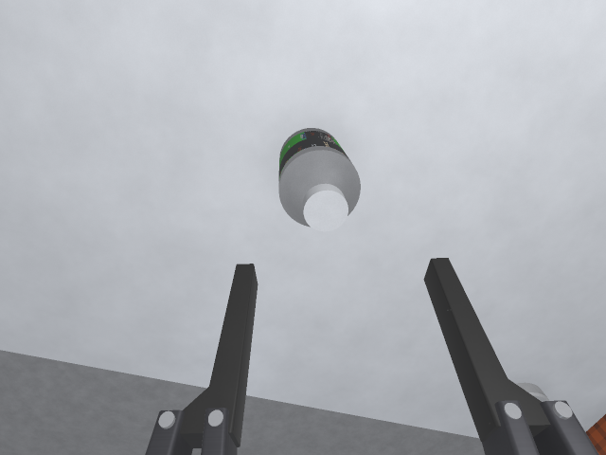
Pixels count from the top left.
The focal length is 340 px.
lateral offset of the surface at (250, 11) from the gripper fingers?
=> 0.06 m to the left.
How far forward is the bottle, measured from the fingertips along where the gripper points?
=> 0.09 m.
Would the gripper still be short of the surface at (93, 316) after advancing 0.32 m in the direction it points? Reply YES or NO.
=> NO.
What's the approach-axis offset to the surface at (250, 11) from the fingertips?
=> 0.23 m.
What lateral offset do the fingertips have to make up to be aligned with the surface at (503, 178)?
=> 0.20 m to the right.
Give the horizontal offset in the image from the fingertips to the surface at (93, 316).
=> 0.27 m to the left.
